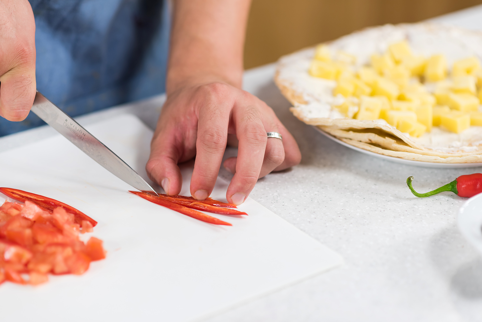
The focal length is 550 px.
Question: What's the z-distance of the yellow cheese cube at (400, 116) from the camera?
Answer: 385 millimetres.

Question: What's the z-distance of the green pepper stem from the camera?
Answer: 350 millimetres.

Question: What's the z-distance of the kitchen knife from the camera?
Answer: 361 millimetres.

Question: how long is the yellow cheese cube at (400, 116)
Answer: 21 millimetres.

